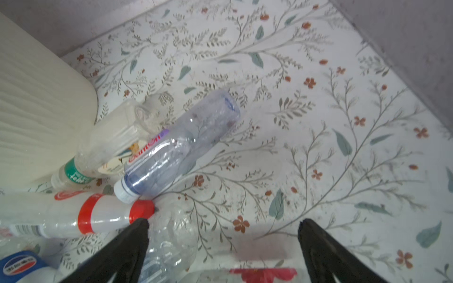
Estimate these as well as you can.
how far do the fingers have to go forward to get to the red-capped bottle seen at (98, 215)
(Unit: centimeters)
About 7.2 centimeters.
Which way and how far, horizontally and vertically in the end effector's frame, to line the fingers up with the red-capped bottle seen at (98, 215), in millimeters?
153 millimeters left and 78 millimeters down.
